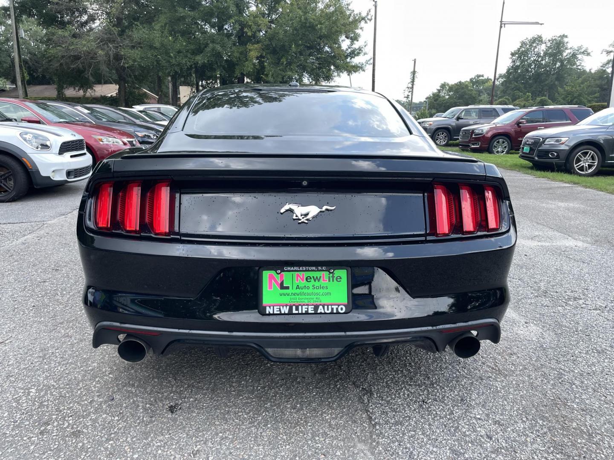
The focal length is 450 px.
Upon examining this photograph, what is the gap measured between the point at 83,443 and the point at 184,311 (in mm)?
703

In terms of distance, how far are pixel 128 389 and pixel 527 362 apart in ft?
7.26

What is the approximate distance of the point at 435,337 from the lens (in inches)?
77.5

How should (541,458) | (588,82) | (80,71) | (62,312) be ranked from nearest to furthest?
(541,458)
(62,312)
(80,71)
(588,82)

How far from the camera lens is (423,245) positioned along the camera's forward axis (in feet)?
6.38

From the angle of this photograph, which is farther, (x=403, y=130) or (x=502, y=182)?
(x=403, y=130)

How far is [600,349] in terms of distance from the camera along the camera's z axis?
2.76 meters

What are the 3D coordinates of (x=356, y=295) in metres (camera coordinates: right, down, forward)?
(0.21, 0.28, 1.89)

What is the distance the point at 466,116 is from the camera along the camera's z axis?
1911 centimetres

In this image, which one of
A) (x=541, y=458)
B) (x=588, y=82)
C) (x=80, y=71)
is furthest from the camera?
(x=588, y=82)

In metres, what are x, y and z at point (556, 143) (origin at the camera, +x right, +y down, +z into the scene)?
(5.93, -2.05, 10.66)

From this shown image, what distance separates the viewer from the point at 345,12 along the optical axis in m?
29.0

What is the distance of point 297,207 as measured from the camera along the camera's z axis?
6.19ft

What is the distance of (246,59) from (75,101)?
28339 mm

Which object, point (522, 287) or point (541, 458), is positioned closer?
point (541, 458)

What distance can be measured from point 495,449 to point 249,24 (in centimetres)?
3028

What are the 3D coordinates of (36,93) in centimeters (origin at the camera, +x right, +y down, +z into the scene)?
(-3410, -1723, 5647)

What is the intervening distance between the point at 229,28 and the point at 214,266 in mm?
31928

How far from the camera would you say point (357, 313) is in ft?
6.16

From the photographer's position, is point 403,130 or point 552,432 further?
point 403,130

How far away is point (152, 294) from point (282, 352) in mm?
605

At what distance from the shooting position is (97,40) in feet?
94.8

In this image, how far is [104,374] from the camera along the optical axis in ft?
7.95
